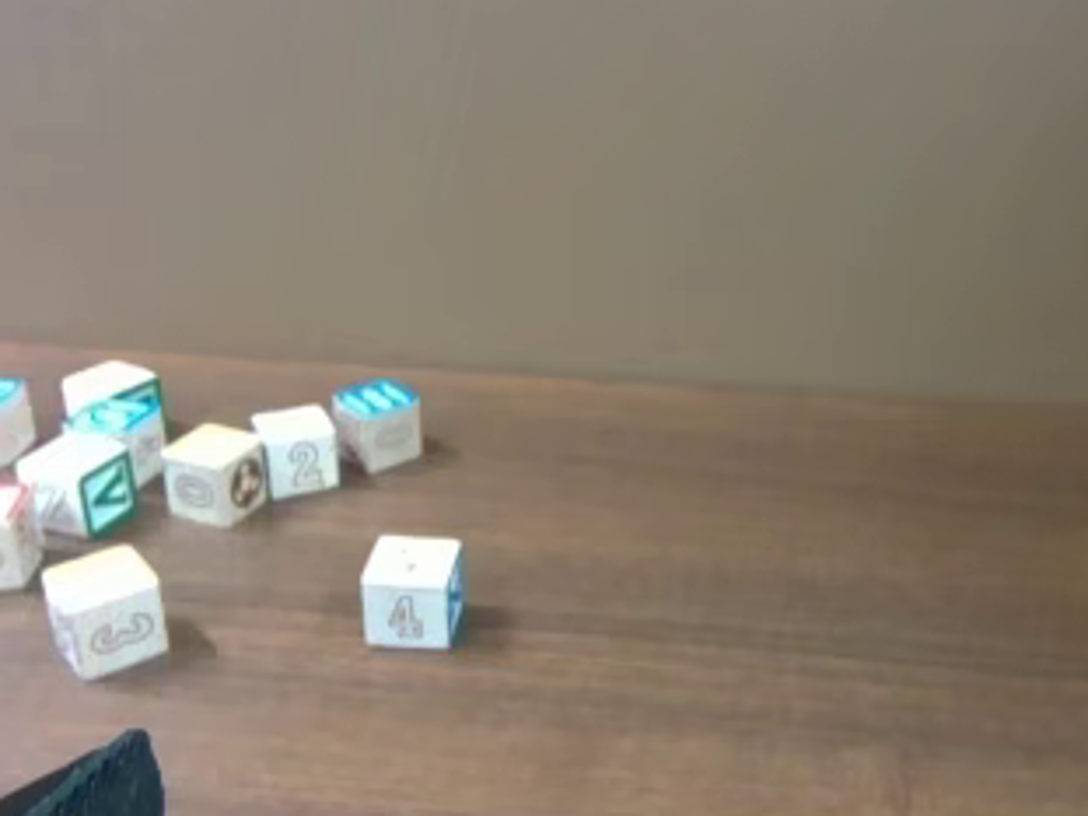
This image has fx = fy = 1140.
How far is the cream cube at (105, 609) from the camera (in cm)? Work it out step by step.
Actual size: about 4.1 cm
Edge pixels: (87, 555), (125, 668)
Apparent size = sqrt((125 - 87)^2 + (668 - 555)^2) = 119 px
Distance = focal length * actual size / apparent size = 1140 * 4.1 / 119 = 39.3 cm
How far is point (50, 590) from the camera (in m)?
0.38
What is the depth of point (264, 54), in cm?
57.1
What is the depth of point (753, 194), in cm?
59.9
